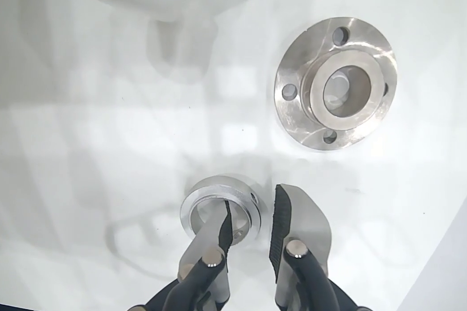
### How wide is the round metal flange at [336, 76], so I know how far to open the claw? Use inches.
~2.4 inches

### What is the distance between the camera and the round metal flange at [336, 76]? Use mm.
~100 millimetres

